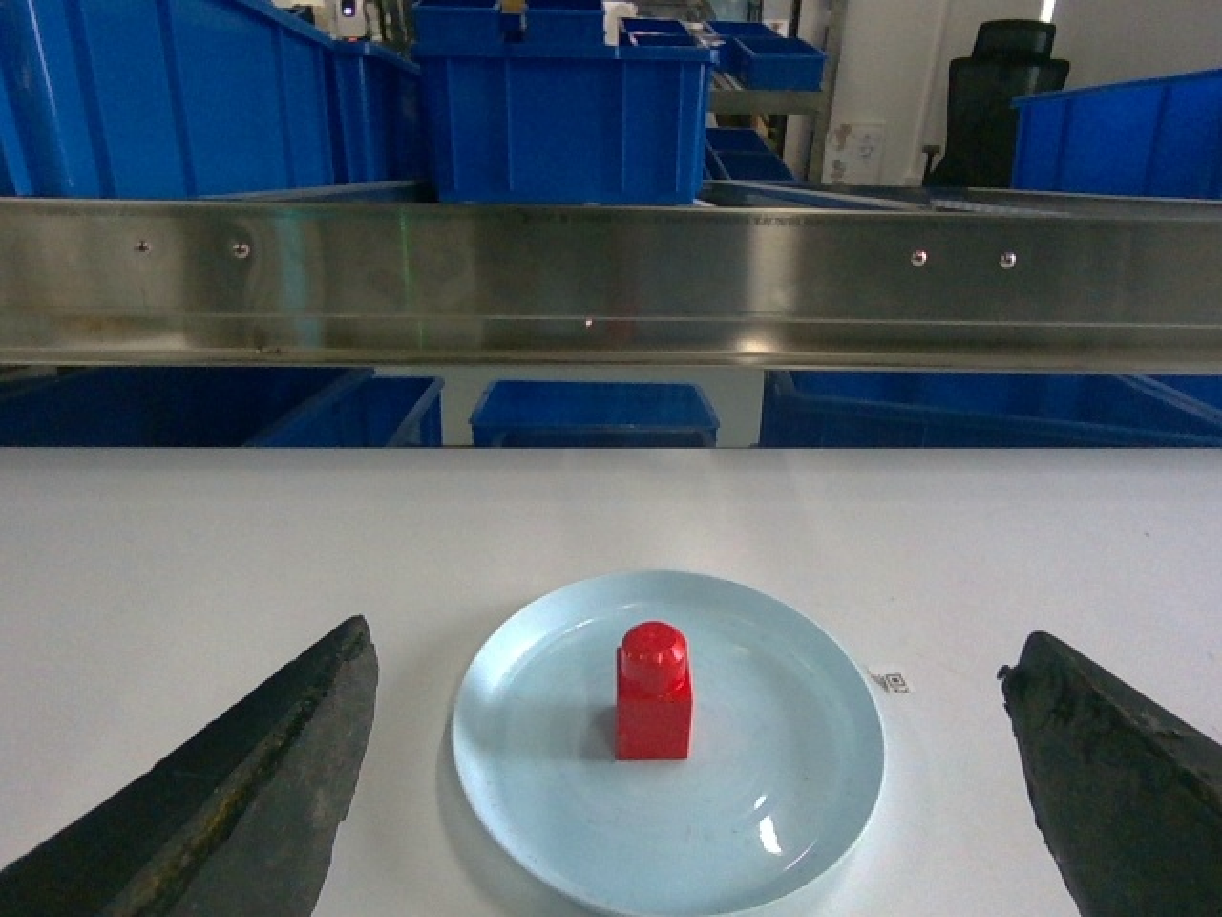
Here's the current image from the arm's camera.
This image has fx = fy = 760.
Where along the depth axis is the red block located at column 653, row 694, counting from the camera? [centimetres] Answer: 30.8 centimetres
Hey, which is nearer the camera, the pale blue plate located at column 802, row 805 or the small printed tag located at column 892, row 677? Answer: the pale blue plate
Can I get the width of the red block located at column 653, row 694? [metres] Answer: 0.030 metres
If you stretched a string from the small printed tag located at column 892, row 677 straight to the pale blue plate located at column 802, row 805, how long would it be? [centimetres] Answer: 9.8 centimetres
